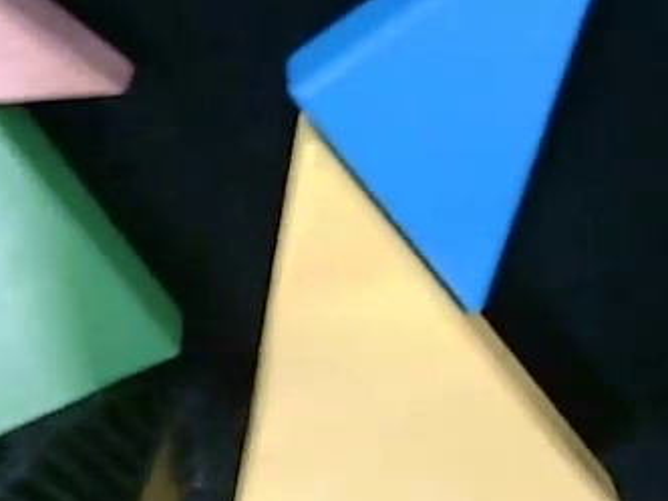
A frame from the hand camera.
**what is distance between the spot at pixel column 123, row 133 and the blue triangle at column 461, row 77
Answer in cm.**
Approximately 3.4 cm.

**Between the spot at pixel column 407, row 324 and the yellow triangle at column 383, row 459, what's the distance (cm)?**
Approximately 2.1 cm.

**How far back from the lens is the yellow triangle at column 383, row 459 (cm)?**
Approximately 11.0 cm.

